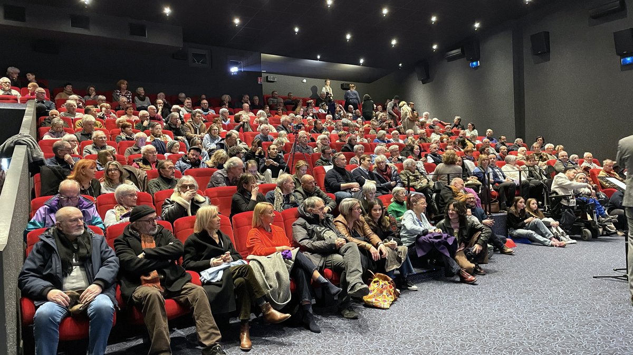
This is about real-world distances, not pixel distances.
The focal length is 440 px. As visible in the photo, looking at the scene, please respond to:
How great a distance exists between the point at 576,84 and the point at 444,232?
6.61 m

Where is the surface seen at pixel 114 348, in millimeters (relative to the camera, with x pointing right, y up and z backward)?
(-1096, -926, -2385)

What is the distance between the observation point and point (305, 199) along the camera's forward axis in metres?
3.76

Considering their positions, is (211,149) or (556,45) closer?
(211,149)

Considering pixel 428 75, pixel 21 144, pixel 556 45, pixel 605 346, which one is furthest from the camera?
pixel 428 75

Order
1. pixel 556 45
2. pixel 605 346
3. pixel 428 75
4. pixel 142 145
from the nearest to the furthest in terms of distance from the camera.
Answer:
1. pixel 605 346
2. pixel 142 145
3. pixel 556 45
4. pixel 428 75

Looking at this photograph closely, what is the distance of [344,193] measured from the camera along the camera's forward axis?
4.32 metres

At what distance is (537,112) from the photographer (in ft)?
30.9

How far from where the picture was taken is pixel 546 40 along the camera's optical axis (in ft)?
29.6

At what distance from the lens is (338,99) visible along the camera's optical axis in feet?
43.2

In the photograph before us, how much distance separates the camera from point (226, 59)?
34.0 feet

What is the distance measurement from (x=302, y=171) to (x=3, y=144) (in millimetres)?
2341

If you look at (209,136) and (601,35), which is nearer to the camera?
(209,136)

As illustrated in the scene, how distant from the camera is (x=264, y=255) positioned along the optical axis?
287 centimetres

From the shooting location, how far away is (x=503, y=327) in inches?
96.7

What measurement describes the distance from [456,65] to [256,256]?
9724 mm

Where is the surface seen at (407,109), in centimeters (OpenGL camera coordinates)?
(183, 136, -885)

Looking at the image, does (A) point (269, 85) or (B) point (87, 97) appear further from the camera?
(A) point (269, 85)

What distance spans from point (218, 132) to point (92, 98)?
125 inches

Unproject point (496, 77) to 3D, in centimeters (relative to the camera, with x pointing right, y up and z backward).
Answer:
(410, 229, -1004)

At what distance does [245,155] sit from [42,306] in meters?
3.17

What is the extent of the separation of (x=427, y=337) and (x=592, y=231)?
386 cm

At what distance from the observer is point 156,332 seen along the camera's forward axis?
2104 millimetres
